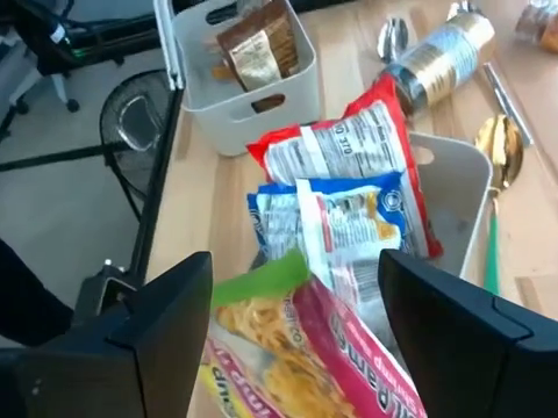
Input: What is the lateral distance, with direction, from the gripper tips to the metal spoon at <394, 33> in cm? A rough figure will do. Answer in JSON. Positive means left.
Output: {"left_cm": -13}
Input: Is the red ramen packet at <356, 145> rightward of where the gripper currently is? Answer in JSON.
Output: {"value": true}
Input: How far off is the red ramen packet at <356, 145> from whoever took this picture in cm? A rough figure will do. Answer in JSON.
Output: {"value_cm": 26}
